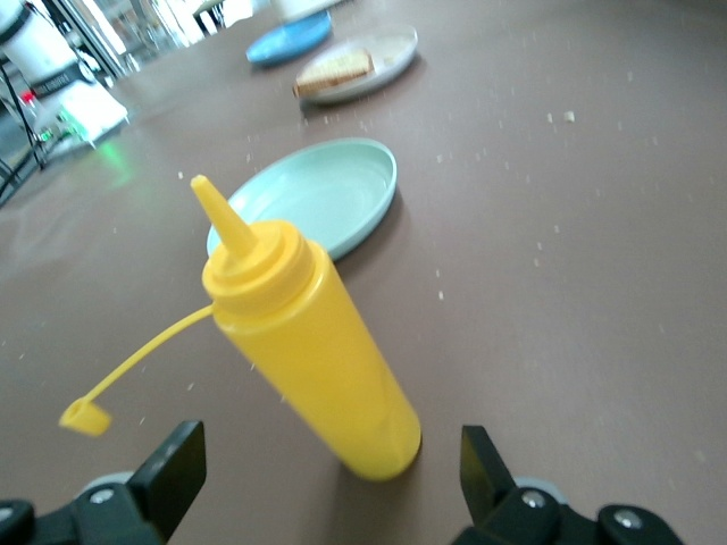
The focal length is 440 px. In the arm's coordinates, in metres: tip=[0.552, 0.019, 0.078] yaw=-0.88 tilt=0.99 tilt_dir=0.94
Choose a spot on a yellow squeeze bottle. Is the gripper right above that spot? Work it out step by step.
Yellow squeeze bottle: pixel (284, 307)
Going straight down, the gripper lands at: (406, 511)
Offset right in the image: about 0.004 m
Offset up in the image: about 0.019 m
Image right, in the arm's axes = (cos(yaw), sin(yaw)) = (cos(-0.88), sin(-0.88)) = (0.637, -0.771)
Image up, in the arm's axes = (-sin(yaw), cos(yaw)) = (0.771, 0.637)
Move = offset right * image right + offset up * image up = 0.004 * (0.637, -0.771) + 0.019 * (0.771, 0.637) = (0.017, 0.009) m
Goal = tip + move = (0.552, 0.019) + (0.017, 0.009) = (0.569, 0.028) m
Distance to move = sqrt(0.017^2 + 0.009^2) = 0.019 m
Lined up (within 0.02 m)? 0.019 < 0.02, so yes
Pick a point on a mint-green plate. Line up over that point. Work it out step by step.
Mint-green plate: pixel (332, 187)
Going straight down, the gripper lands at: (406, 511)
Offset right in the image: about -0.049 m
Offset up in the image: about 0.318 m
Image right, in the arm's axes = (cos(yaw), sin(yaw)) = (cos(-0.88), sin(-0.88)) = (0.637, -0.771)
Image up, in the arm's axes = (-sin(yaw), cos(yaw)) = (0.771, 0.637)
Move = offset right * image right + offset up * image up = -0.049 * (0.637, -0.771) + 0.318 * (0.771, 0.637) = (0.214, 0.240) m
Goal = tip + move = (0.552, 0.019) + (0.214, 0.240) = (0.766, 0.259) m
Distance to move = sqrt(0.214^2 + 0.240^2) = 0.322 m
Lined up before the move (within 0.02 m)? 0.322 >= 0.02, so no
